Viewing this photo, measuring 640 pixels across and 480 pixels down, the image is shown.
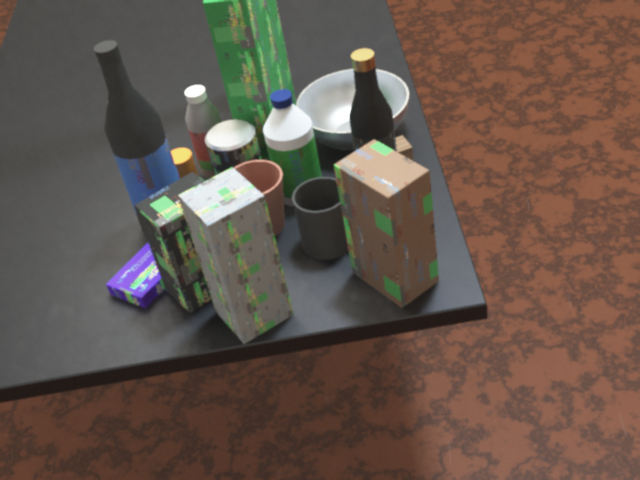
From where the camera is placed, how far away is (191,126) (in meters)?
1.342

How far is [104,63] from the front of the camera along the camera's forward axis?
113.6 centimetres

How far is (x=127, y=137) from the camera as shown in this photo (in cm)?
118.4

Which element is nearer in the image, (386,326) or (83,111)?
(386,326)

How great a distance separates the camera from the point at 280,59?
4.609 ft

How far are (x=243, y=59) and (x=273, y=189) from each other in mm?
192

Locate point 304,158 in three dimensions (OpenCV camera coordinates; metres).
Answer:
(-0.022, -0.115, 1.267)

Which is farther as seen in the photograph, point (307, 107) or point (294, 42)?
point (294, 42)

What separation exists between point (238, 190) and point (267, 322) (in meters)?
0.191

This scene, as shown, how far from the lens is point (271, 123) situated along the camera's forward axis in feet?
4.086

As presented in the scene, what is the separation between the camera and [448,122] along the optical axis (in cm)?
258.3

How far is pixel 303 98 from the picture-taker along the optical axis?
1426mm

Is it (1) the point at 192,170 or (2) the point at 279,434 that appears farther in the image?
(2) the point at 279,434

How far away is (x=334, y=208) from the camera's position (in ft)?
3.843

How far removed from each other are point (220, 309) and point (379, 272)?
0.688 feet

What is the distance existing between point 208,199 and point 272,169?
0.243 metres

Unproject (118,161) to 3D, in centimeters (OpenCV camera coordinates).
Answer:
(-27.6, -10.7, 122.5)
